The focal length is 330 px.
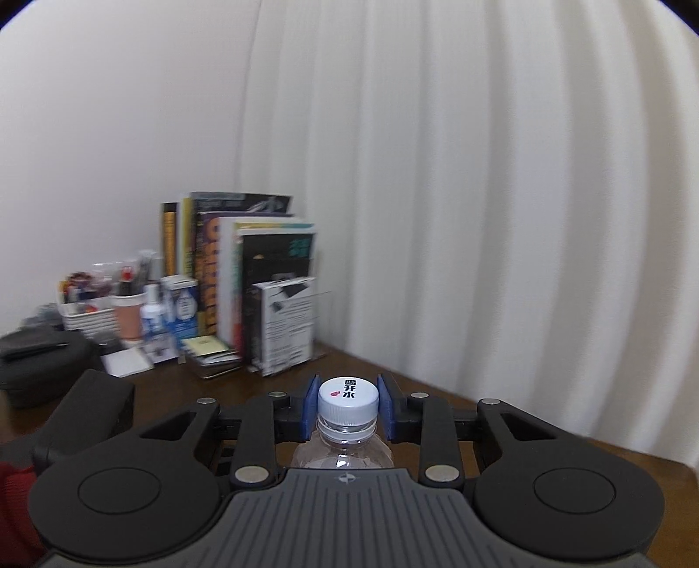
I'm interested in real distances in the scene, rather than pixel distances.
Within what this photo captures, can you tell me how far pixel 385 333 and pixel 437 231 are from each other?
0.215m

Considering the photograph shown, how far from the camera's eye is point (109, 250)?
61.5 centimetres

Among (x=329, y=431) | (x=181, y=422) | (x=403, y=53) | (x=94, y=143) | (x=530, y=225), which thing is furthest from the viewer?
(x=94, y=143)

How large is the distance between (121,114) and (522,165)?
84.5cm

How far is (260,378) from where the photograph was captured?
51.1 cm

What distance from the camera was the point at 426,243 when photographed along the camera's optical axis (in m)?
0.518

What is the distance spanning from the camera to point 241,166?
80.3cm

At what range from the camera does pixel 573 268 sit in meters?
0.390

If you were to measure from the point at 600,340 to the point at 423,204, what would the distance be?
356 millimetres

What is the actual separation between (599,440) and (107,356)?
875 millimetres

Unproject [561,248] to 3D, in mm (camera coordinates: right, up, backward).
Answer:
(307, 79, -396)

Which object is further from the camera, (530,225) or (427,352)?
(427,352)

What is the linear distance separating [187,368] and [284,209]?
1.195ft

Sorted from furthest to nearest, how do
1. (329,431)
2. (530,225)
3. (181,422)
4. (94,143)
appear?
(94,143) → (530,225) → (329,431) → (181,422)

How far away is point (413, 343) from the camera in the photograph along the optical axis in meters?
0.568

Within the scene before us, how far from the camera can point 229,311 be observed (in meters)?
0.561

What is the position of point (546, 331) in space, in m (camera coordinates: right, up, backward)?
(0.299, -0.042, -0.431)

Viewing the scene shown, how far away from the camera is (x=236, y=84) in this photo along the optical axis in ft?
2.386

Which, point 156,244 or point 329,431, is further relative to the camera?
point 156,244

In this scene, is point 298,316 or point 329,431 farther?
point 298,316

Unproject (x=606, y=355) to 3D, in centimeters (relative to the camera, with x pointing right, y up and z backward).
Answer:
(38.6, -7.8, -37.4)

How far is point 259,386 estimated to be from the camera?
0.489m

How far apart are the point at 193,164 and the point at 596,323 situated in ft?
3.021
